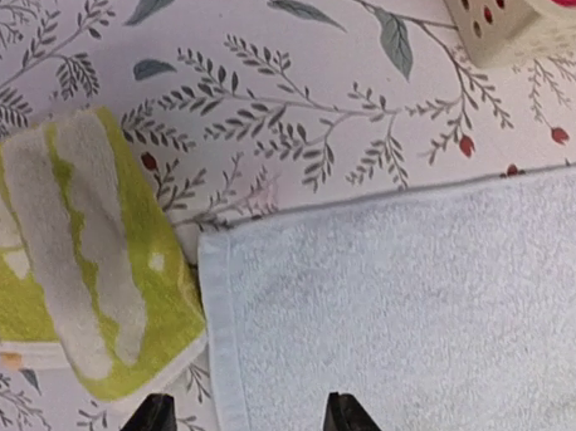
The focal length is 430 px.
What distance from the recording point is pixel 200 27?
0.200 meters

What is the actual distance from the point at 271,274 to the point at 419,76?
0.120 m

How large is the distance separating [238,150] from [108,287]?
8.7 cm

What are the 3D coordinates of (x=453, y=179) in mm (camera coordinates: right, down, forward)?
(79, -17, 195)

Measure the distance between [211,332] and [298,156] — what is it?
9.3 centimetres

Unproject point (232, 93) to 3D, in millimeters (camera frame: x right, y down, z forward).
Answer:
(-27, -59, 199)

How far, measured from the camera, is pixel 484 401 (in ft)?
0.633

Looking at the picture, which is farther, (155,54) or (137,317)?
(155,54)

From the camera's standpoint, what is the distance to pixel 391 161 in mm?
196

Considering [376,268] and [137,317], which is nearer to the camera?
[137,317]

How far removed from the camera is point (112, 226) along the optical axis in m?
0.160

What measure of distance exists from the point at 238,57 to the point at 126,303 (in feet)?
0.415

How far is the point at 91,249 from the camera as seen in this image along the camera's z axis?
15.3 cm

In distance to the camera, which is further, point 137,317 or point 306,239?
point 306,239

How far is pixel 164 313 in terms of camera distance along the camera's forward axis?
6.75 inches

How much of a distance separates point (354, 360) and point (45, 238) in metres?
0.147

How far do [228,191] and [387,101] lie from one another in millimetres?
88

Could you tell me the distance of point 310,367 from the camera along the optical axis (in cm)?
19.7

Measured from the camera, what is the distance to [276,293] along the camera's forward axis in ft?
0.648

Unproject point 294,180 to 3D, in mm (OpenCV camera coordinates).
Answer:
(3, -16, 198)

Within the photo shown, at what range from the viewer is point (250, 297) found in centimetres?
19.8
